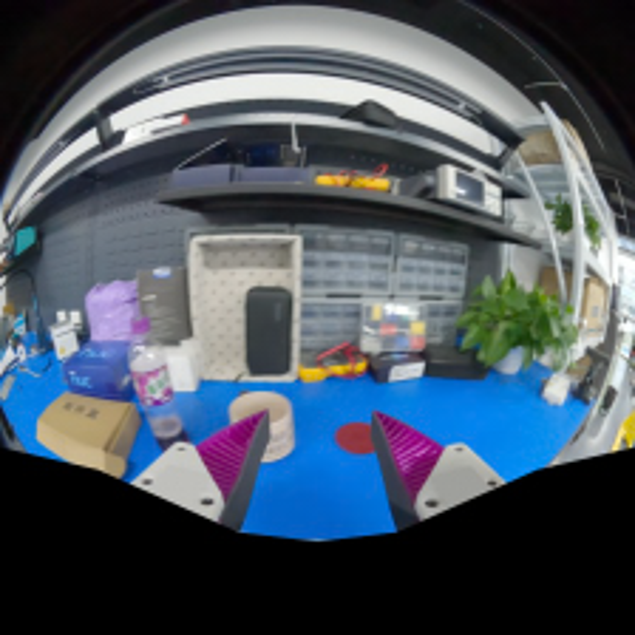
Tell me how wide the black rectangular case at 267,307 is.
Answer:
About 9.9 cm.
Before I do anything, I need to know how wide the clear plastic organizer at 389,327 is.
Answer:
About 12.8 cm.
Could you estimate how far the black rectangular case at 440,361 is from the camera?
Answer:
About 59.9 cm.
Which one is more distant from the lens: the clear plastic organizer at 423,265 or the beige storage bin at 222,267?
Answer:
The clear plastic organizer.
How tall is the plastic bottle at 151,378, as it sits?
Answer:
About 23.0 cm.
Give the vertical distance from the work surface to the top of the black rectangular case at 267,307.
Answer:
About 22.5 cm.
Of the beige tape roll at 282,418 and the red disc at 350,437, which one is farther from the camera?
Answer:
The red disc.
